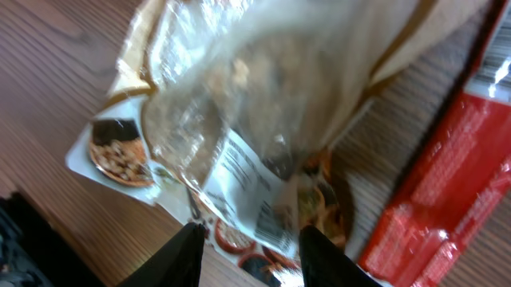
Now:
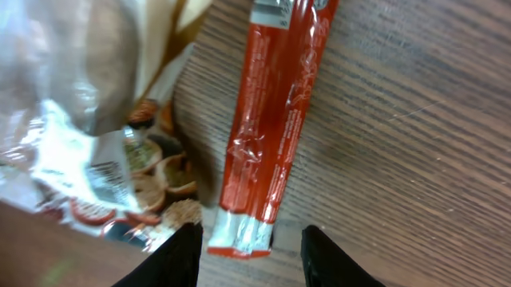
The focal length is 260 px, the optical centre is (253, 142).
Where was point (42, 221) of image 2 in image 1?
[162, 223]
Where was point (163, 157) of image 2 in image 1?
[325, 207]
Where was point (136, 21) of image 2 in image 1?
[349, 76]
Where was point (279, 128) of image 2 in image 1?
[464, 206]
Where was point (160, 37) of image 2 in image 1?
[360, 91]
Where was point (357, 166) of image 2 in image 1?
out of view
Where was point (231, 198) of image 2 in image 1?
[380, 263]
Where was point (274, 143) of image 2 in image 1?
[453, 220]
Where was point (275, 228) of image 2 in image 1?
out of view
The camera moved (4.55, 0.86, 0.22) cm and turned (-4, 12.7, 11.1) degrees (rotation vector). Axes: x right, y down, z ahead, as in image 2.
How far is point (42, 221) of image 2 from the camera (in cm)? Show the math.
Match in image 1: (162, 223)
Lens distortion: small
With the camera's turn undone = (162, 223) rotated by (4, -12.7, -11.1) degrees = (112, 234)
Shift in x = 112 − 42 = 70 px
Pixels from centre = 112 − 253 = -141 px
Depth = (focal length × move right − pixels from centre × move ahead) ÷ shift = (260 × 4.55 − (-141) × 0.22) ÷ 70 = (1183 − (-31.02)) ÷ 70 = 1214.02 ÷ 70 = 17.3 cm
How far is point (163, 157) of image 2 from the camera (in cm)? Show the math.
Match in image 1: (325, 207)
Lens distortion: small
With the camera's turn undone = (325, 207) rotated by (4, -12.7, -11.1) degrees = (274, 177)
Shift in x = 274 − 163 = 111 px
Pixels from centre = 274 − 253 = 21 px
Depth = (focal length × move right − pixels from centre × move ahead) ÷ shift = (260 × 4.55 − 21 × 0.22) ÷ 111 = (1183 − 4.62) ÷ 111 = 1178.38 ÷ 111 = 10.6 cm
